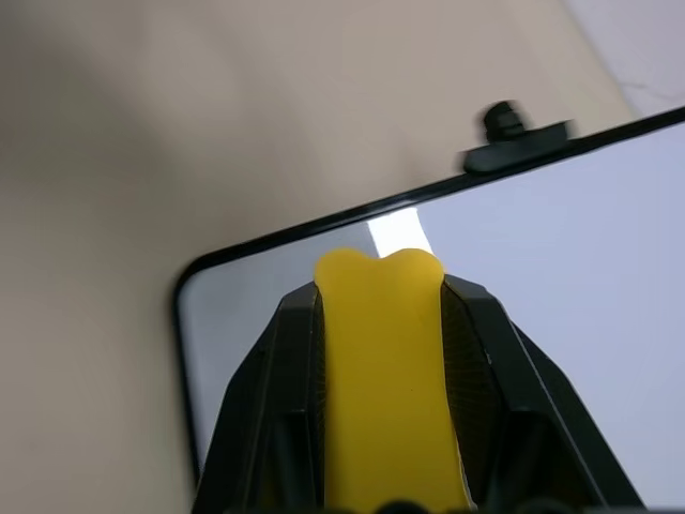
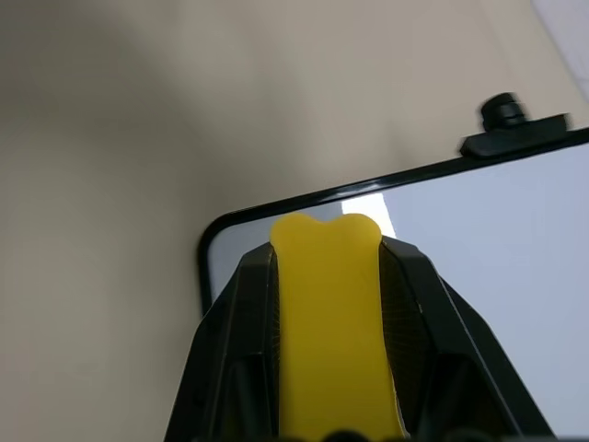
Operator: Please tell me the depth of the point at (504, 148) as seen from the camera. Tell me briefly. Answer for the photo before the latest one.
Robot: The point at (504, 148) sits about 118 mm away.
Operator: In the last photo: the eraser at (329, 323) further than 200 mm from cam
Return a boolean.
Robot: False
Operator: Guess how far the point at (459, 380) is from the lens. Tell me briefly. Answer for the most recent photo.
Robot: About 63 mm from the camera.
